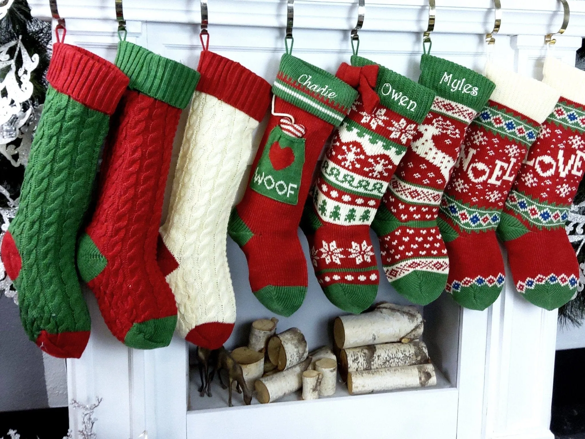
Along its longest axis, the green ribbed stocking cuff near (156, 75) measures 0.14 m.
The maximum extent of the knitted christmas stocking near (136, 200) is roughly 0.49 m.
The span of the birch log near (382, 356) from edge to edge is 0.05 m.
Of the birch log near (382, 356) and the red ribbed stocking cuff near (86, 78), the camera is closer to the red ribbed stocking cuff.
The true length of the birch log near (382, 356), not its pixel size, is 0.19 m.
